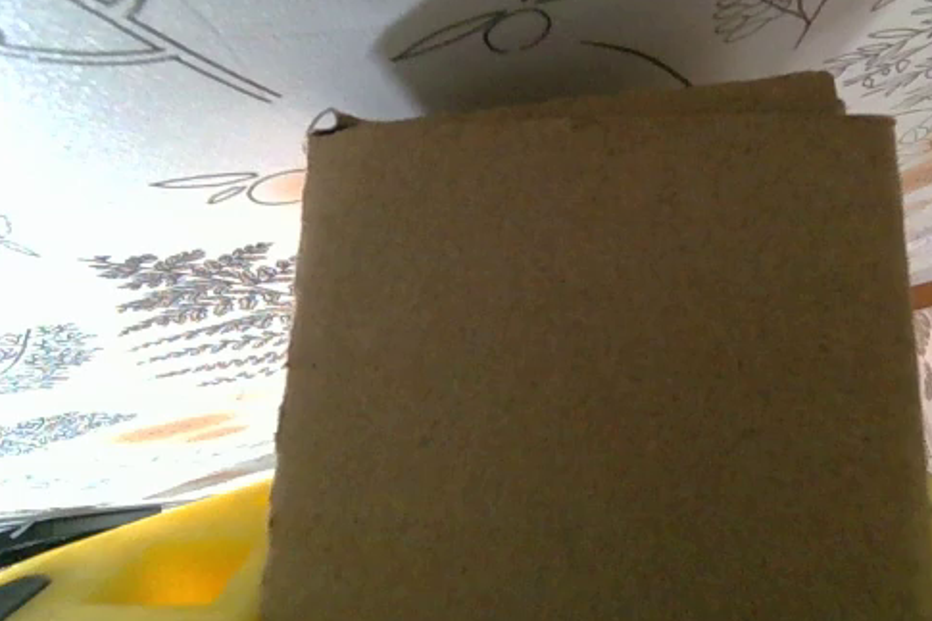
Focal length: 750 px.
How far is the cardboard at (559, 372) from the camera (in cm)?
5.8
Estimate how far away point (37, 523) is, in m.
0.47
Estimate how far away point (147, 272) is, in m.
0.10
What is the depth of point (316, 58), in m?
0.07
